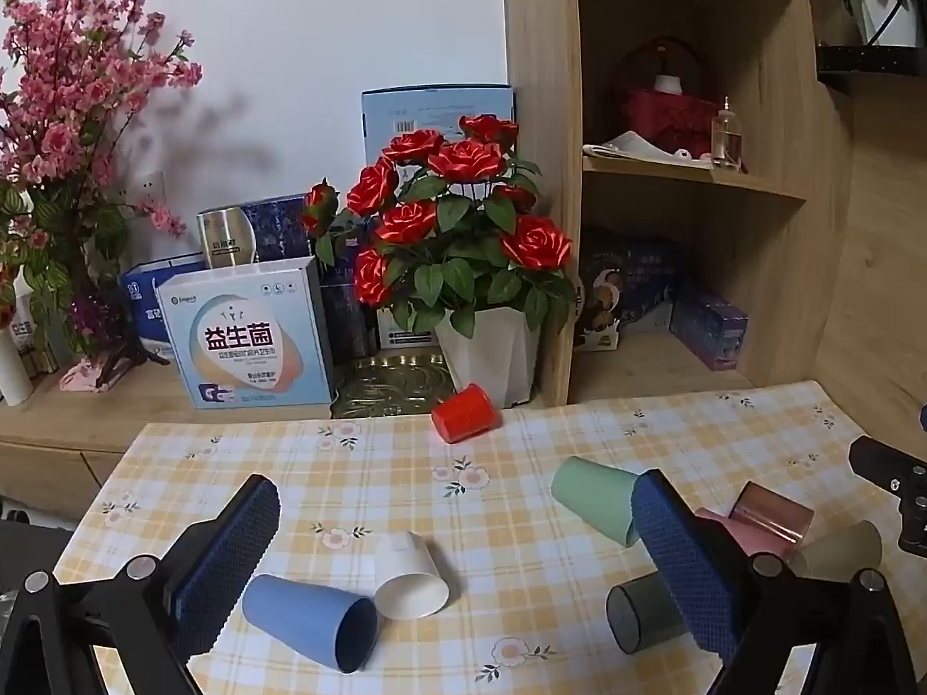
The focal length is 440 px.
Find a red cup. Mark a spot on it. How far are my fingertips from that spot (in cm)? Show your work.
Where the fingertips would meet: pixel (453, 463), depth ≈ 13.1 cm
Red cup: pixel (465, 414), depth ≈ 54.3 cm
Forward = object depth − fingertip depth = 54.3 − 13.1 = 41.2 cm
Right of the fingertips ≈ 1.5 cm
Down from the fingertips ≈ 4.7 cm
Distance = √(forward² + right² + down²) = √(41.2² + 1.5² + 4.7²) = 41.5 cm
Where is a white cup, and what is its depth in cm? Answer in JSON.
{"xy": [411, 590], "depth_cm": 32.8}
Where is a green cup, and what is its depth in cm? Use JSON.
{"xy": [596, 491], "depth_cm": 39.7}
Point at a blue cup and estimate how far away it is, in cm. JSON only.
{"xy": [328, 625], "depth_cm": 26.1}
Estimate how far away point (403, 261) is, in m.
0.485
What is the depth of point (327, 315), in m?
0.744
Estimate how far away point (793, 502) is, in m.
0.330
